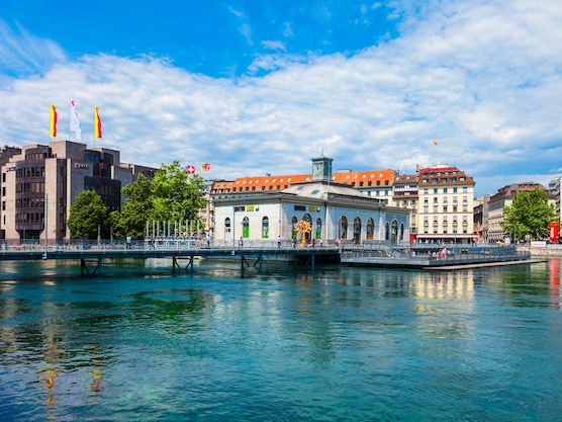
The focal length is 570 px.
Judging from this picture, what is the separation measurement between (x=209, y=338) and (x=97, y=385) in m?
8.18

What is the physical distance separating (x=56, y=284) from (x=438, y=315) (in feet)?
111

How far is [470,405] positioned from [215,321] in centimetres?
1747

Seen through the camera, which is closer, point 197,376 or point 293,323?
point 197,376

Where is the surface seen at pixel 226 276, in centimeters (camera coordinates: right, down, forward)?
(-604, 736, 6332)

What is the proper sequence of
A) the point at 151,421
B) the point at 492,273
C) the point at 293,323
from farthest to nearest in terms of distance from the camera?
the point at 492,273
the point at 293,323
the point at 151,421

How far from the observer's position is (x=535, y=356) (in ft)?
78.7

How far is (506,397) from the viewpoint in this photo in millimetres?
18945

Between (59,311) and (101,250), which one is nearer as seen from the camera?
(59,311)

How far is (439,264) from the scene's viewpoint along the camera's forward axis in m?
74.2

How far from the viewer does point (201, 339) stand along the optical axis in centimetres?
2747

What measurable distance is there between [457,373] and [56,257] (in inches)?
1665

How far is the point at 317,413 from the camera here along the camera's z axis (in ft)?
57.6

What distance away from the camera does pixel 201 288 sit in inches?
1962

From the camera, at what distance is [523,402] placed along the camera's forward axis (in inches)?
729

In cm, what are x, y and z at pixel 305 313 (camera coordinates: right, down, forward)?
(156, 641, 3544)

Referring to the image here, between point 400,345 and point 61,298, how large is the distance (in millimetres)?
26743

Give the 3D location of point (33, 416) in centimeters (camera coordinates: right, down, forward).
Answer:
(-749, 623, 1729)

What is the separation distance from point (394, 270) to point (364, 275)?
9.46 meters

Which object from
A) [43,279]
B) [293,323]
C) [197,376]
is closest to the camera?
[197,376]

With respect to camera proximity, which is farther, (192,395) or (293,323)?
(293,323)

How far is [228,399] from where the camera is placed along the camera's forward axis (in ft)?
62.0

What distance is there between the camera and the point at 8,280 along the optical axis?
5411 centimetres
